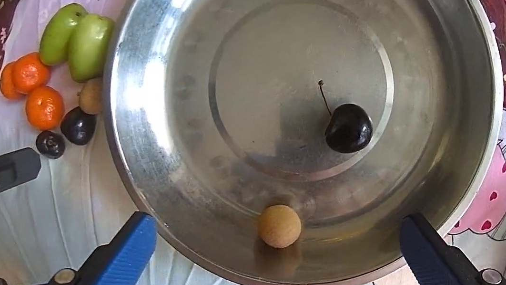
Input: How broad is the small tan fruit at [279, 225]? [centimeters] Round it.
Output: Approximately 3 cm
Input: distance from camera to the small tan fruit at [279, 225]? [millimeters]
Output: Approximately 166 mm
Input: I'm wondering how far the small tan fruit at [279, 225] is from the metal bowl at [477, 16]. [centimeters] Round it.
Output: Approximately 17 cm
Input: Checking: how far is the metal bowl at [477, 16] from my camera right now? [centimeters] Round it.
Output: Approximately 13 cm
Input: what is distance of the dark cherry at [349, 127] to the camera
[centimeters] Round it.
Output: Approximately 15 cm
